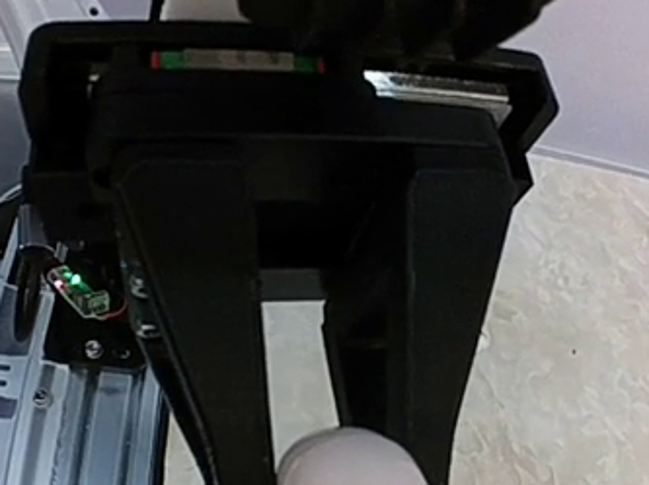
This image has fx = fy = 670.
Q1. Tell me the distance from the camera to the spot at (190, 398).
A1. 10 cm

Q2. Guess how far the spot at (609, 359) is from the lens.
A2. 49 cm

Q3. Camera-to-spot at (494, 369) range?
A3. 46 cm

